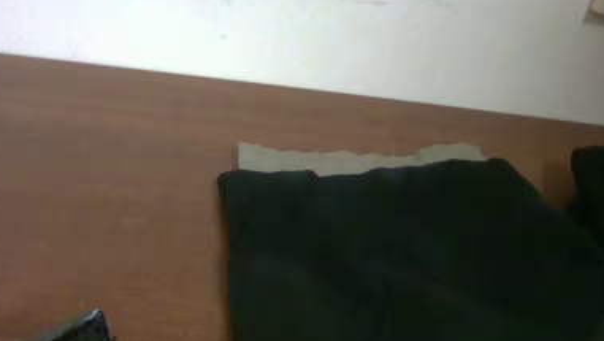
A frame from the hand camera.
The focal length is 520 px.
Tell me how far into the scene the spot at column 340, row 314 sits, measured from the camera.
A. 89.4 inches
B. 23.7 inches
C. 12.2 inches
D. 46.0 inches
C.
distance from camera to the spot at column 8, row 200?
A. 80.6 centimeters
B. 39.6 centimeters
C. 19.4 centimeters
B.
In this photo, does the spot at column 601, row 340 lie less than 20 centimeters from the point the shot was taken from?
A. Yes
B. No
A.
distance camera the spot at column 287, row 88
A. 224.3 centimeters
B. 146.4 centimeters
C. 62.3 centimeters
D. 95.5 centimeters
C.
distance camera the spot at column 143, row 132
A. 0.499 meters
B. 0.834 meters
A.
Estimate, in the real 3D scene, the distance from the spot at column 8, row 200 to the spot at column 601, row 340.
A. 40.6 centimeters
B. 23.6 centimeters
A.
